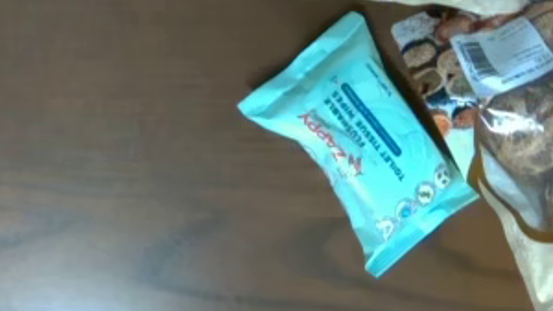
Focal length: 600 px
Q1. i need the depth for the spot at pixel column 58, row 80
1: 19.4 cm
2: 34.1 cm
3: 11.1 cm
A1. 2: 34.1 cm

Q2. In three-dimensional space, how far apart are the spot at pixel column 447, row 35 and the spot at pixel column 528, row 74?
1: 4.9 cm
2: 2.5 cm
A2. 1: 4.9 cm

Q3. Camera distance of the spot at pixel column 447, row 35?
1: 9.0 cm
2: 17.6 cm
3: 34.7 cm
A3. 3: 34.7 cm

